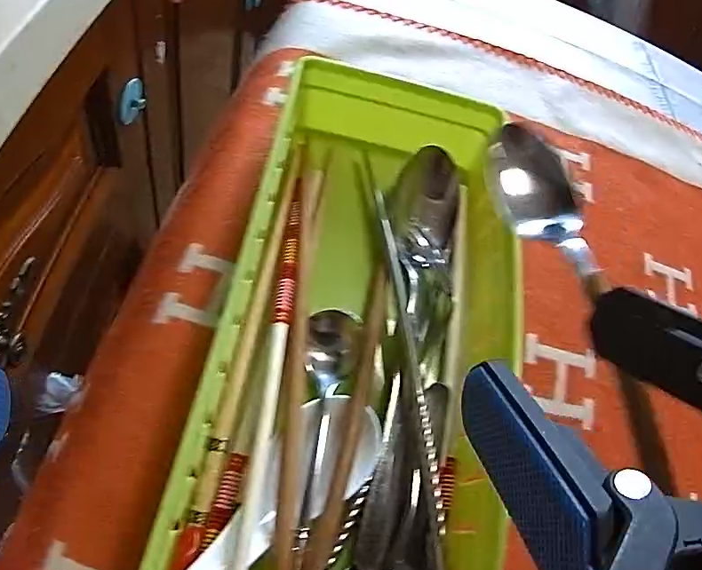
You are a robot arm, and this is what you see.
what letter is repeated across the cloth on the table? a white letter H
distance from camera to pixel x=190, y=519? Roughly 18.4 cm.
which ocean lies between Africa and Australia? The Indian Ocean lies between Africa and Australia.
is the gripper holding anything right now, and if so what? Yes, it looks to be holding a metal spoon by its dark handle.
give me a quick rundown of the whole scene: A lime-green tray full of chopsticks, spoons and other metal utensils sits on an orange-red and white cloth. A gripper comes in from the right, with a spoon beside the tray. Dark reddish-brown wooden cabinets are on the left.
